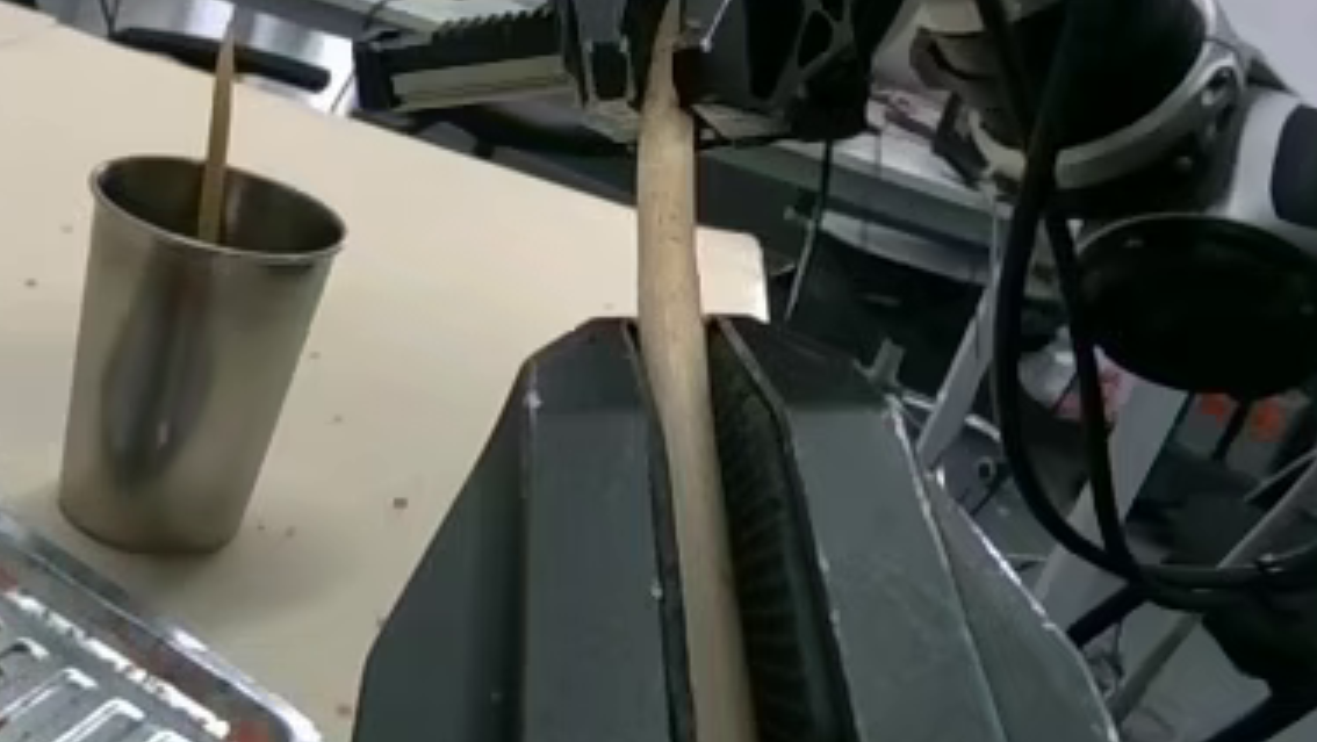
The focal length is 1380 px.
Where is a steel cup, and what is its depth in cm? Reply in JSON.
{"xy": [193, 343], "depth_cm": 32.6}
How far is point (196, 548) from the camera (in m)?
0.353
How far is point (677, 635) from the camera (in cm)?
6.3
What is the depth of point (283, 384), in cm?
35.8
